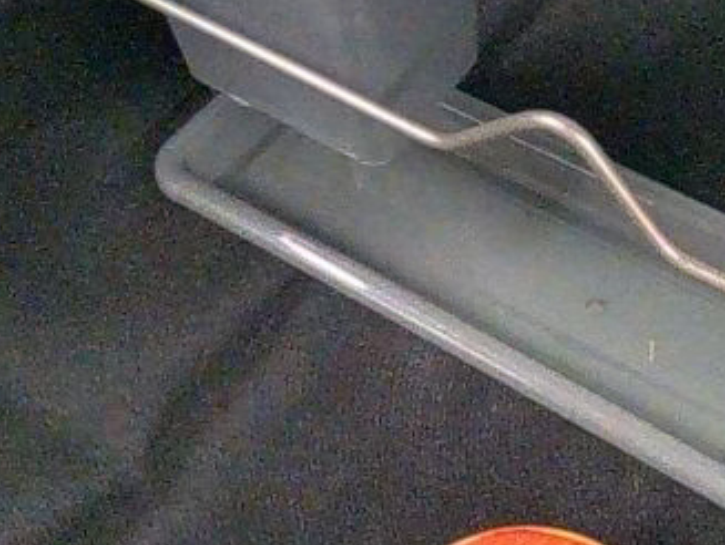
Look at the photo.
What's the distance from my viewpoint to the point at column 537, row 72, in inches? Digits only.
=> 10
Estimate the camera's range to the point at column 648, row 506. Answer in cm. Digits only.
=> 19
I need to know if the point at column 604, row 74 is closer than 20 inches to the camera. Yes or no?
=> yes
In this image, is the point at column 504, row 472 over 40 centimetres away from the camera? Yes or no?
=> no
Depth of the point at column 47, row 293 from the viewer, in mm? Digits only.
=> 242
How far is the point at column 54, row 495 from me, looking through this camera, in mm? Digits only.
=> 214
